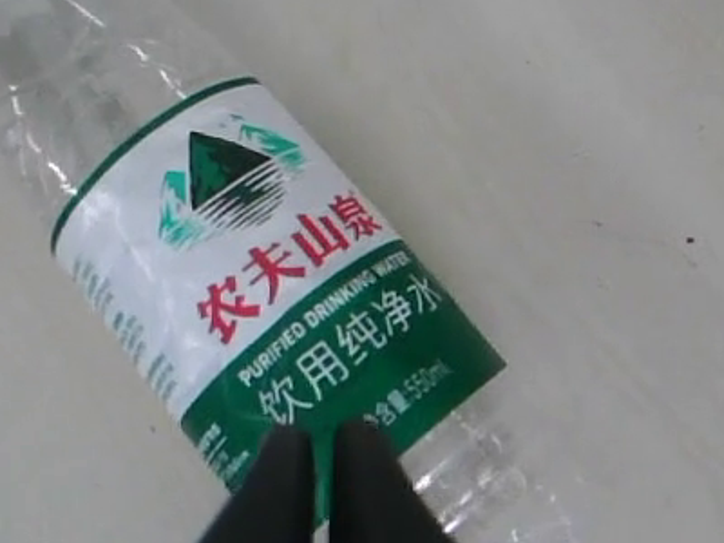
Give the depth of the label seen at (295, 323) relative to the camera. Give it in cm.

18.4 centimetres

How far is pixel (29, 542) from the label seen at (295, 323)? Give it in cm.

11.9 centimetres

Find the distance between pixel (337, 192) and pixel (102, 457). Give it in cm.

10.6 centimetres

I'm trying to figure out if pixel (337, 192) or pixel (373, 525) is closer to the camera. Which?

pixel (373, 525)

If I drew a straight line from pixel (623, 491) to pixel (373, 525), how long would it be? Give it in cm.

15.1 centimetres

